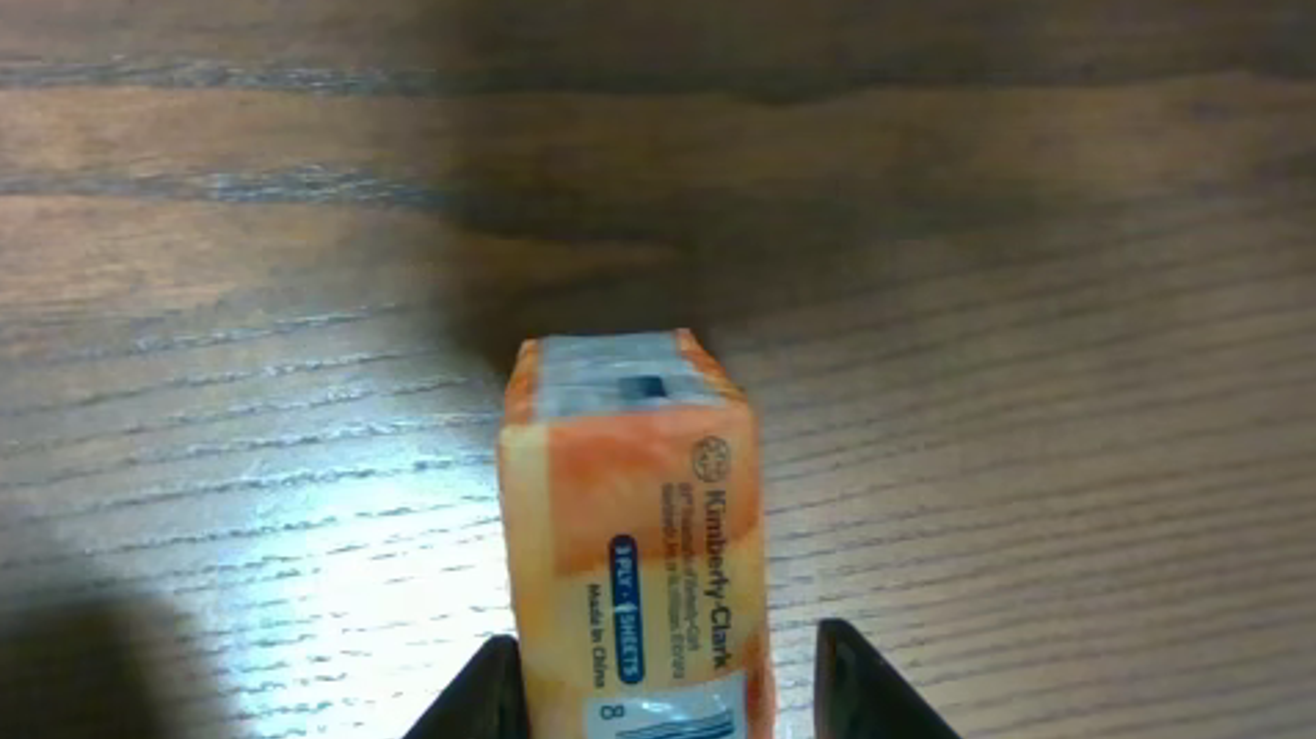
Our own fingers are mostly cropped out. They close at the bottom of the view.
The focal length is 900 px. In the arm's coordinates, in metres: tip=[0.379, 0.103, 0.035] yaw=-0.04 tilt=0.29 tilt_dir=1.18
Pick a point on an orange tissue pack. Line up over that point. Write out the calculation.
Orange tissue pack: pixel (635, 522)
Going straight down, the gripper lands at: (649, 708)
Gap right in the image ≈ -0.002 m
Gap up in the image ≈ 0.023 m
Image right, in the arm's axes = (cos(yaw), sin(yaw)) = (cos(-0.04), sin(-0.04)) = (0.999, -0.040)
Image up, in the arm's axes = (-sin(yaw), cos(yaw)) = (0.040, 0.999)
Move = gap right × image right + gap up × image up = -0.002 × (0.999, -0.040) + 0.023 × (0.040, 0.999) = (-0.001, 0.023) m
Goal = tip + move = (0.379, 0.103) + (-0.001, 0.023) = (0.378, 0.126) m
Length of the move = √((-0.001)² + 0.023²) = 0.023 m
Lined up before the move (within 0.02 m)? 0.023 ≥ 0.02, so no
